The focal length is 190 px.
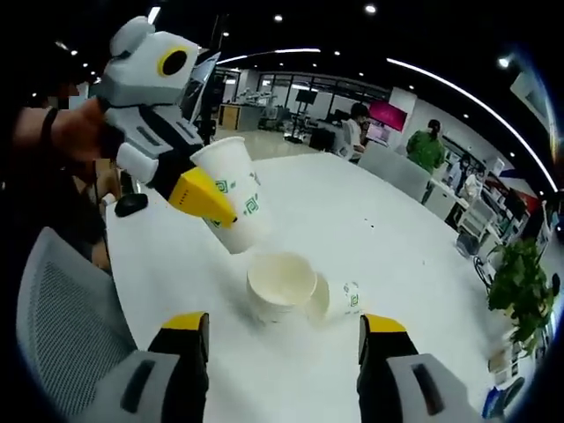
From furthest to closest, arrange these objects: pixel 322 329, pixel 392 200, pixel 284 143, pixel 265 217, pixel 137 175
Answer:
1. pixel 284 143
2. pixel 392 200
3. pixel 322 329
4. pixel 265 217
5. pixel 137 175

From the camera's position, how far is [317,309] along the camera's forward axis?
0.25m

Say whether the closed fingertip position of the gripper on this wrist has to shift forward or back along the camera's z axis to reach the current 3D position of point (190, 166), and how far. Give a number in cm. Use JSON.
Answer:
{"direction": "back", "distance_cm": 1.8}

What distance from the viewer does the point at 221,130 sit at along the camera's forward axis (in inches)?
162.36

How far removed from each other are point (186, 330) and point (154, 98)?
16.7 centimetres

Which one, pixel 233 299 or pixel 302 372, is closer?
pixel 302 372

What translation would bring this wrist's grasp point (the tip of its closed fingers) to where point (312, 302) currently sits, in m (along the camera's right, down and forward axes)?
(0.037, 0.070, 0.157)

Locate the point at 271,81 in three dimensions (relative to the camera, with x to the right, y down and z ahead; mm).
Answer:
(-392, -5036, 4935)

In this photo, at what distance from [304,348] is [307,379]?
0.05 metres

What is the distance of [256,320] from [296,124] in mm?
5382

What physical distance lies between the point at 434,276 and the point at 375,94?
18.205 ft

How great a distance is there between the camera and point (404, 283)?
1.154 feet

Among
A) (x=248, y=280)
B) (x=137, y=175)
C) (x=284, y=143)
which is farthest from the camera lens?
(x=284, y=143)

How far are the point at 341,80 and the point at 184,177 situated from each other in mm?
6126

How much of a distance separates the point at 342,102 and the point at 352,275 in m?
5.77

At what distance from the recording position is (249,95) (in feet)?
14.00

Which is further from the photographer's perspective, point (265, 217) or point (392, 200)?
point (392, 200)

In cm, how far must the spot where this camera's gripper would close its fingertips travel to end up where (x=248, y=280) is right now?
6.8

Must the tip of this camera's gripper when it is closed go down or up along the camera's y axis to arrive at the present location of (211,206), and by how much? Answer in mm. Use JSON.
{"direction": "up", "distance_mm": 69}

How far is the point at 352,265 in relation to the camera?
1.217ft

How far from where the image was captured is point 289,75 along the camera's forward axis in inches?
181.35

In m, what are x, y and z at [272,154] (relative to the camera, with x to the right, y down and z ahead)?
(-0.186, -1.291, 3.126)

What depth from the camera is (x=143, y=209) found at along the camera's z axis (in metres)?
0.37

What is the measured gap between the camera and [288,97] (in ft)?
16.28

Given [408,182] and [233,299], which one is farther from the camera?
[408,182]

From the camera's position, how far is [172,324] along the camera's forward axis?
73 mm

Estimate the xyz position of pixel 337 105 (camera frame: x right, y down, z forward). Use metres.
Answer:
(1.615, -3.649, 4.501)
